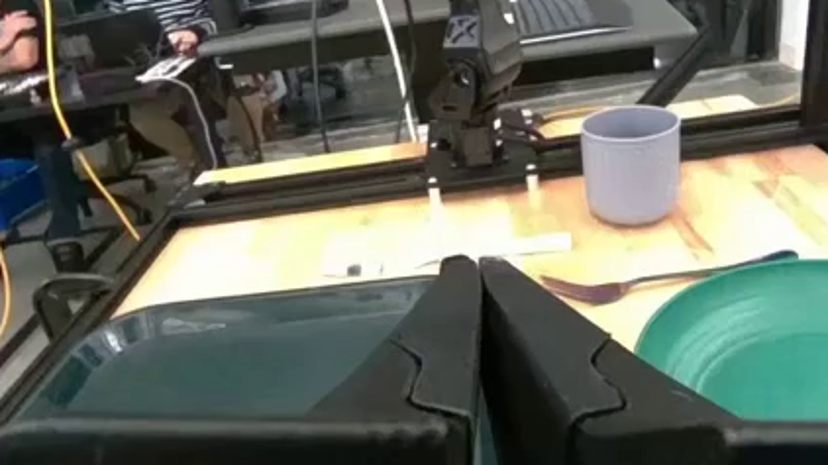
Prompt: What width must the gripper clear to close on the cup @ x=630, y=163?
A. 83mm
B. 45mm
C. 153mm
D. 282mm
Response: A

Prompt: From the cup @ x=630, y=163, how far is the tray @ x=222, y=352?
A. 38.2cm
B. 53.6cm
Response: A

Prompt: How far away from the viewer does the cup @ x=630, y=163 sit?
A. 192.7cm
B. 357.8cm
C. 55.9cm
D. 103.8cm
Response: C

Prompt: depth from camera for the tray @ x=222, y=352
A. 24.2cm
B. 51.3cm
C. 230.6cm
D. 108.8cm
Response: B

